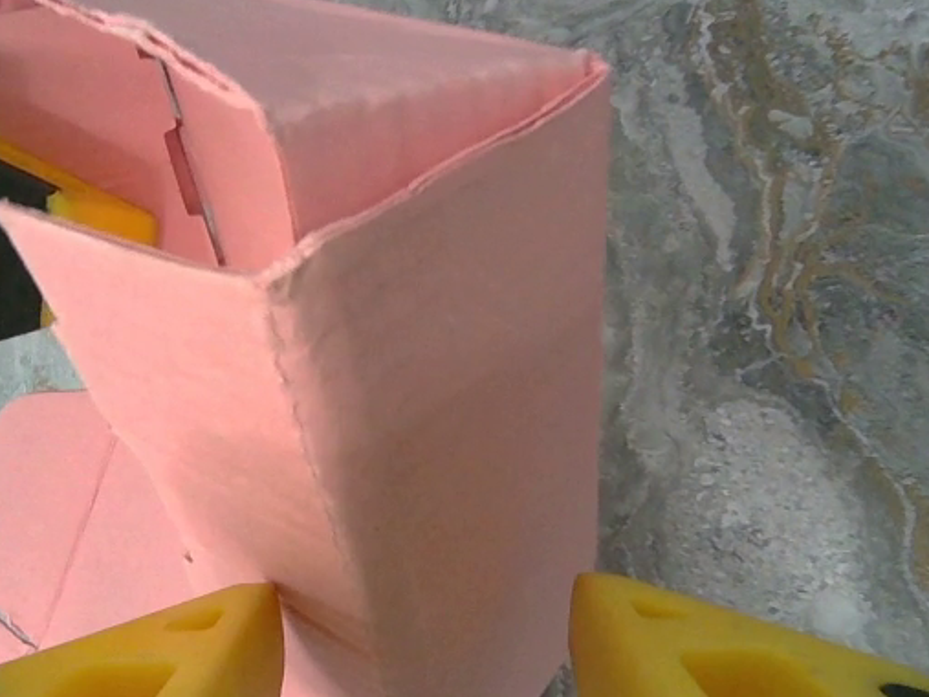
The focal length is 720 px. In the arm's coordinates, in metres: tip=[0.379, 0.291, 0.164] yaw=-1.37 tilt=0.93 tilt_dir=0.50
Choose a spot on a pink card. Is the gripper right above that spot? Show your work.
Pink card: at (345, 415)
Where the gripper would land: (426, 613)
Error right in the picture ≈ 0.004 m
Error up in the picture ≈ 0.016 m
Picture right, in the arm's axes = (cos(yaw), sin(yaw)) = (cos(-1.37), sin(-1.37)) = (0.199, -0.980)
Picture up, in the arm's axes = (-sin(yaw), cos(yaw)) = (0.980, 0.199)
Move = error right * picture right + error up * picture up = 0.004 * (0.199, -0.980) + 0.016 * (0.980, 0.199) = (0.016, -0.001) m
New position = tip + move = (0.379, 0.291) + (0.016, -0.001) = (0.395, 0.290) m
Length of the move = sqrt(0.016^2 + (-0.001)^2) = 0.016 m
Lined up (within 0.02 m)? 0.016 < 0.02, so yes
